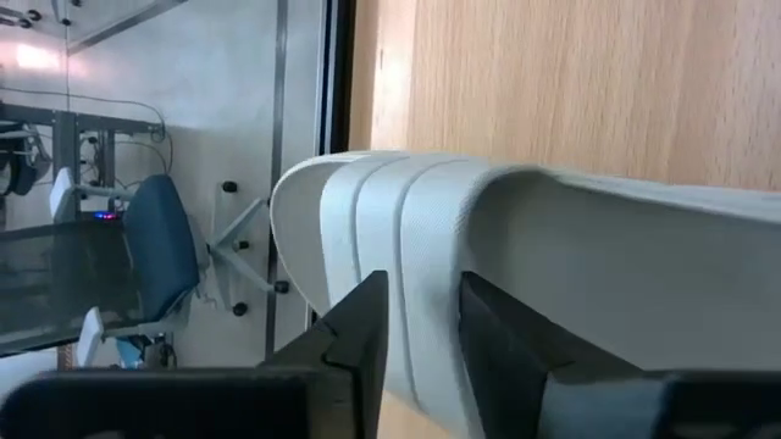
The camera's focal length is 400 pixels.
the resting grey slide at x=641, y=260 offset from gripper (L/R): 8 centimetres right
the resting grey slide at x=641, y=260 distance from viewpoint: 15 centimetres
